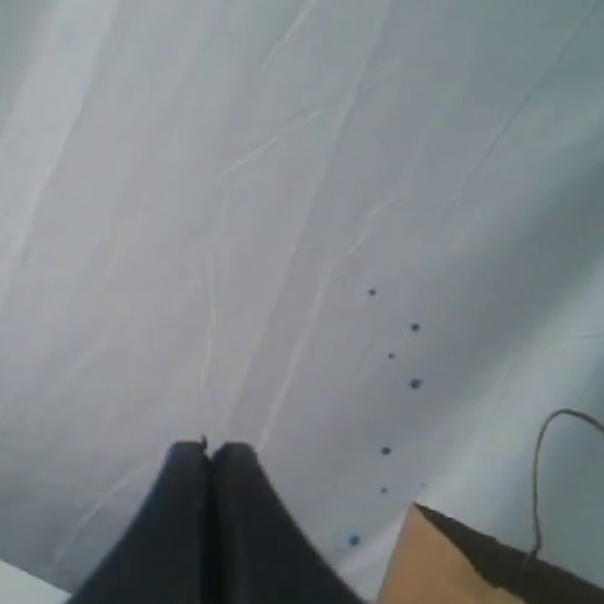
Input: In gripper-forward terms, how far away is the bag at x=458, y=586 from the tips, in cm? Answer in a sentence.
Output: The approach-axis offset between the TCP and the bag at x=458, y=586 is 15.5 cm.
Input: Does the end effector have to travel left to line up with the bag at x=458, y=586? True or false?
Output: False
